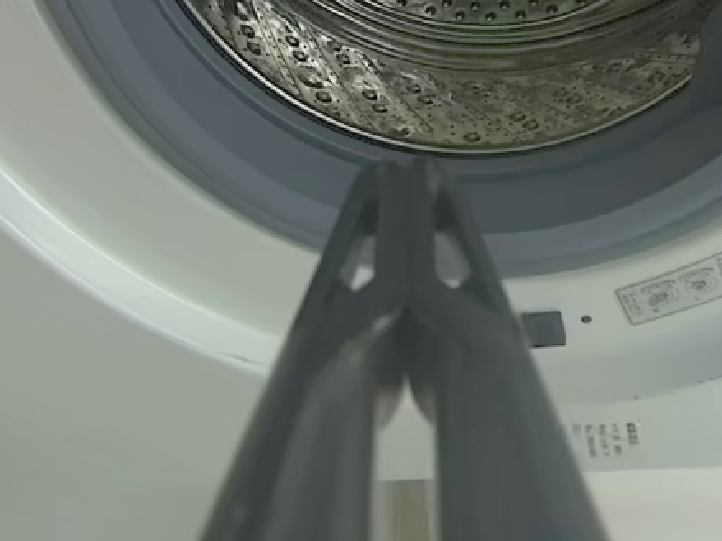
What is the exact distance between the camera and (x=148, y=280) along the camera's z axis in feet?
1.426

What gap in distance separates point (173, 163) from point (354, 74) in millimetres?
355

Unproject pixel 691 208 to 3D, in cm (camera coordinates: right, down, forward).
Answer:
(14.4, -2.6, 34.8)

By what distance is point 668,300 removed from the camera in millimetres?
391

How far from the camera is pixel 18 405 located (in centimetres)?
50.5

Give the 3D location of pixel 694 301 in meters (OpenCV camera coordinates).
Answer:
(0.159, 0.016, 0.388)

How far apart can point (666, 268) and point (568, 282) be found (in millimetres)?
47

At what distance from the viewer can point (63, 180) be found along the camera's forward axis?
15.89 inches

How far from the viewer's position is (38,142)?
15.36 inches

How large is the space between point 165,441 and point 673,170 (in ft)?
1.073

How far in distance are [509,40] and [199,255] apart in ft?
1.424

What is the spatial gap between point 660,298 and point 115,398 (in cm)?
30.0

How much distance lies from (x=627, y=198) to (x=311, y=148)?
0.525 ft

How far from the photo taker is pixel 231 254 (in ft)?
1.373

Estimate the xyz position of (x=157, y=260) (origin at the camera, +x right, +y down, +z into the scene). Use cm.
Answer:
(-10.4, -0.6, 42.9)

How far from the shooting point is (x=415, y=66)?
0.724 meters

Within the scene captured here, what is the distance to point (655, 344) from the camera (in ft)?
1.334

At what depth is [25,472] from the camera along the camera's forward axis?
0.557m
